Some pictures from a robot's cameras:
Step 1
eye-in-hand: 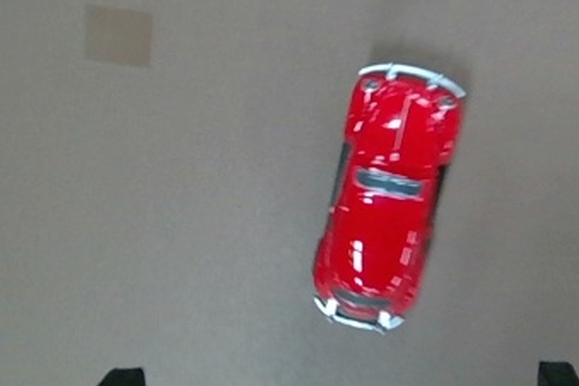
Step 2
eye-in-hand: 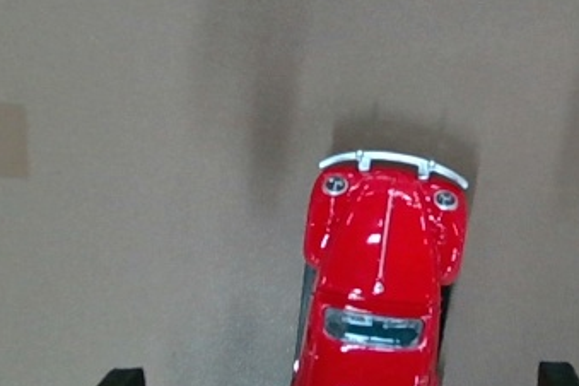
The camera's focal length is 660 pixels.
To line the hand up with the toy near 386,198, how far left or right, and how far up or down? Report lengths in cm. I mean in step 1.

1.0 cm to the right and 2.6 cm up

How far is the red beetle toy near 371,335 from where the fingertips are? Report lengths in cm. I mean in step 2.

1.6 cm

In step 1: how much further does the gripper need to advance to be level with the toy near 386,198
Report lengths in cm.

9.7 cm

